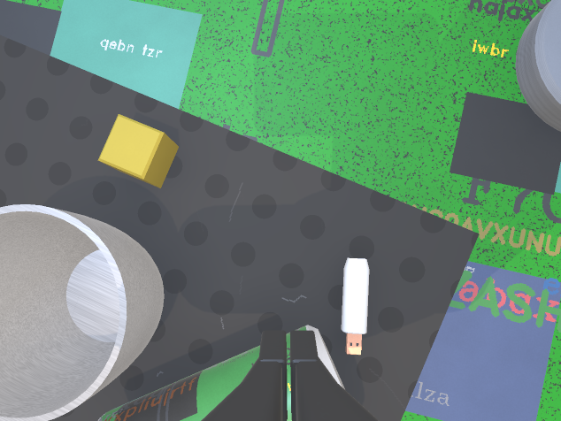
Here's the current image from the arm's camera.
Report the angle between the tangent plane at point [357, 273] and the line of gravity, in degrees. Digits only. 89
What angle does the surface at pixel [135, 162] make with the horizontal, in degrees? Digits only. 0
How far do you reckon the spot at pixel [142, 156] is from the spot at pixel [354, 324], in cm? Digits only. 14.9
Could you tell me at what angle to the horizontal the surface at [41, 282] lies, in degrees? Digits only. 72
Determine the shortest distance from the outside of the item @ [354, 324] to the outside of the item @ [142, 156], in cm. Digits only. 12.1
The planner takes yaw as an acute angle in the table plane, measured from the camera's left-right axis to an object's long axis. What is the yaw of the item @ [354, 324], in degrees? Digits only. 87
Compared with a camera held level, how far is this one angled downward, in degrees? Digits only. 82
